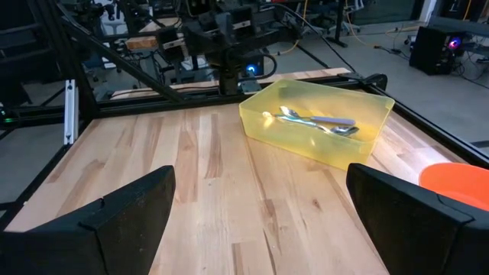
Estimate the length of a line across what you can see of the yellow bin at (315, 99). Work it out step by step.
Physical size ≈ 27.6 cm
Opposite edges: (239, 108), (377, 135)
Size in pixels = √((377 - 239)² + (135 - 108)²) = 141 px
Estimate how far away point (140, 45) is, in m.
1.535
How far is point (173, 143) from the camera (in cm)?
51.9
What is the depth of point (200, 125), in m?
0.572
